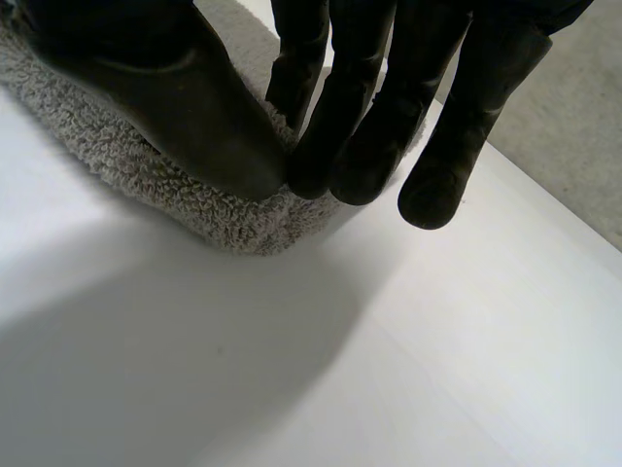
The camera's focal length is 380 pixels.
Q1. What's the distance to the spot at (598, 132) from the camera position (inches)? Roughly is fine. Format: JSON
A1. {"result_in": 21}

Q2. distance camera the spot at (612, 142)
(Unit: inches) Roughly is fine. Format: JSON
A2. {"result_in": 21}

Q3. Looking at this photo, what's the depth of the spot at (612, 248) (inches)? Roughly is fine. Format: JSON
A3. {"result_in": 22}

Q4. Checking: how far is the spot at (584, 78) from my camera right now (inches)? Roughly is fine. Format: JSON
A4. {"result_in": 21}

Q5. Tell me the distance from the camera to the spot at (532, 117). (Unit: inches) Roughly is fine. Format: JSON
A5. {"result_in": 22}

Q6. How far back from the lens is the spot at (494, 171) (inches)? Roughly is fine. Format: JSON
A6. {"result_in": 20}

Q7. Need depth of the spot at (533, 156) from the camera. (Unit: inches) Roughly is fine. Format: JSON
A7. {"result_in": 23}

